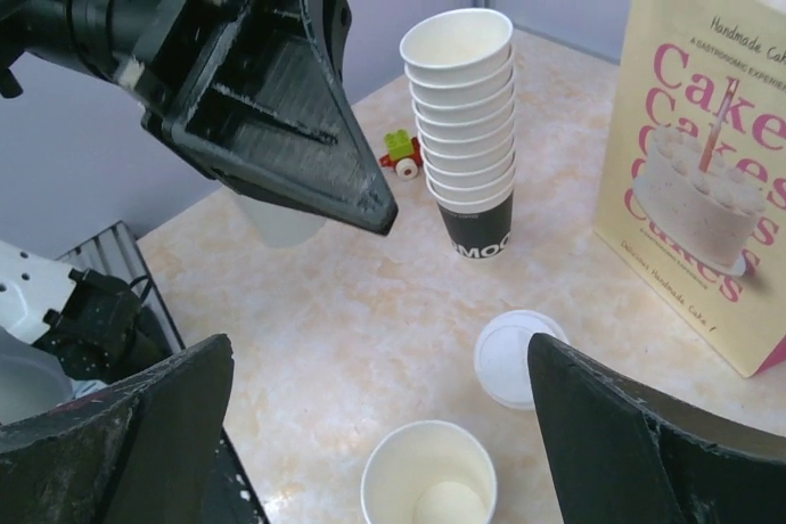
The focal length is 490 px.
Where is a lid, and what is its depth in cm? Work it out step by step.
Position in the image: (508, 330)
Endpoints: (493, 398), (536, 312)
Apparent size = sqrt((536 - 493)^2 + (398 - 312)^2) = 96 px
Actual size ≈ 9.4 cm
Depth = focal length * actual size / apparent size = 490 * 9.4 / 96 = 48.0 cm
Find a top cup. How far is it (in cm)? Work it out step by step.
Position in the image: (455, 48)
Endpoints: (402, 58), (512, 36)
Apparent size = sqrt((512 - 402)^2 + (58 - 36)^2) = 112 px
Actual size ≈ 8.6 cm
Depth = focal length * actual size / apparent size = 490 * 8.6 / 112 = 37.6 cm
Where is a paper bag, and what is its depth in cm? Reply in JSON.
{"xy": [736, 198], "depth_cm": 34.3}
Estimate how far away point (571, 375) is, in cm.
11.5
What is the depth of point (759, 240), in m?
0.34
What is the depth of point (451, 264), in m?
0.56
